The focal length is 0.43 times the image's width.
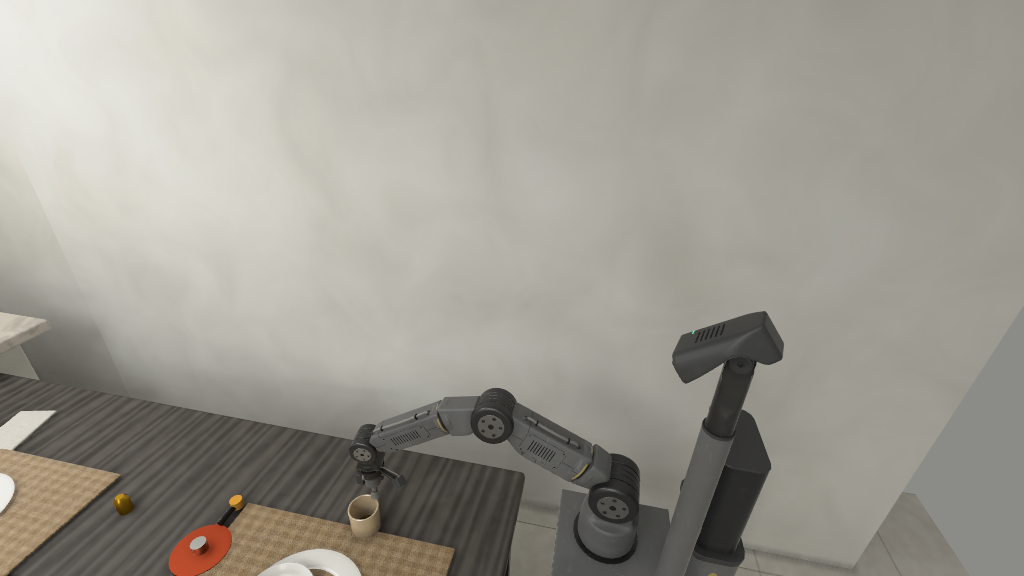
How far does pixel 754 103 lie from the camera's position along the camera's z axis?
1.27 metres

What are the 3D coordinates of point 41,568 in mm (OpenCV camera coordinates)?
(-1179, 703, 1154)

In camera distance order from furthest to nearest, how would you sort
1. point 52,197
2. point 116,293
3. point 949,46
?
1. point 116,293
2. point 52,197
3. point 949,46

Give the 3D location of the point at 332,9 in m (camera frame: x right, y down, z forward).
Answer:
(-0.536, -0.832, 1.376)

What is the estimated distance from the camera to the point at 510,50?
133.2 cm

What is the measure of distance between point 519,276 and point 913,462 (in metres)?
1.60

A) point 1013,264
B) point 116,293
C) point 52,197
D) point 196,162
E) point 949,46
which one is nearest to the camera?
point 949,46

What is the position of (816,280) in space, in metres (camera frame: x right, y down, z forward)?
(0.966, -0.024, 1.461)

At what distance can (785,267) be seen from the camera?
4.796ft

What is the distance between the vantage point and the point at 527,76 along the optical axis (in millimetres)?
1355

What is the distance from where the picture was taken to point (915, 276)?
55.00 inches

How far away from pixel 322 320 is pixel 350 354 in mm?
190

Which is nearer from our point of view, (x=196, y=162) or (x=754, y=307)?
(x=754, y=307)

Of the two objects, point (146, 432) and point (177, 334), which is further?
point (177, 334)

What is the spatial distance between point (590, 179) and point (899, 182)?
85.5cm

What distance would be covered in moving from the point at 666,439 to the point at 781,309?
0.70m

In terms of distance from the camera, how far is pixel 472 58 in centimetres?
136.2

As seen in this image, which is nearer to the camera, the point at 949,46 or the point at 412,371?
the point at 949,46

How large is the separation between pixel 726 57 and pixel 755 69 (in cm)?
8.4

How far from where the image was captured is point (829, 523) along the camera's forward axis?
6.262 feet

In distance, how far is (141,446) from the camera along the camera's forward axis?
4.922 ft

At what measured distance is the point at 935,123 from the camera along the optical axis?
47.72 inches

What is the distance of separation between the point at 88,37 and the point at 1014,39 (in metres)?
2.70
